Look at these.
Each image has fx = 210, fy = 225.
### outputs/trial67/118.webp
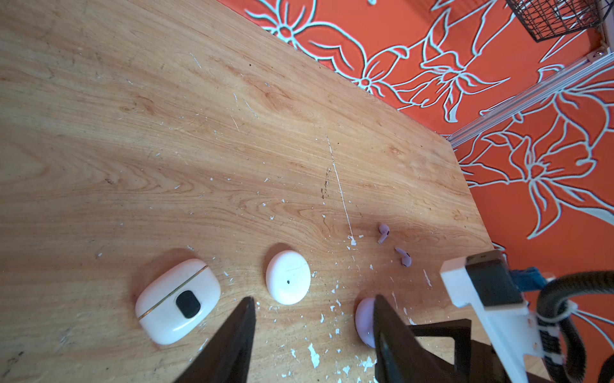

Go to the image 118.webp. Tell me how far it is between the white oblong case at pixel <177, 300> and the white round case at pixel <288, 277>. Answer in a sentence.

The distance separating the white oblong case at pixel <177, 300> and the white round case at pixel <288, 277> is roughly 9.6 centimetres.

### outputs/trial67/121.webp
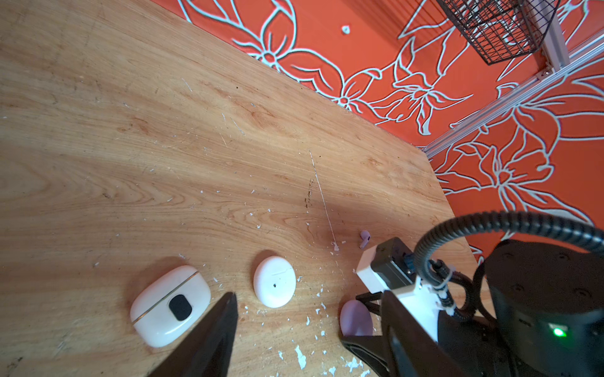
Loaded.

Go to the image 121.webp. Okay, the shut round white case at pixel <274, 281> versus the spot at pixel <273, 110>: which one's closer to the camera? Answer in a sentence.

When the shut round white case at pixel <274, 281> and the spot at pixel <273, 110> are compared by distance to the camera, the closer is the shut round white case at pixel <274, 281>.

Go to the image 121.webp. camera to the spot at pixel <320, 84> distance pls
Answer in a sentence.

From where the picture was taken, the spot at pixel <320, 84> is about 55.3 centimetres away.

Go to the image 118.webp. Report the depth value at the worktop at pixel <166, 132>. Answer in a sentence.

The worktop at pixel <166, 132> is at a depth of 22.9 centimetres.

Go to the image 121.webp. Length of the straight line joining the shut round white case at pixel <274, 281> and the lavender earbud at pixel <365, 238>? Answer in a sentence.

The straight-line distance between the shut round white case at pixel <274, 281> and the lavender earbud at pixel <365, 238> is 19.7 centimetres.

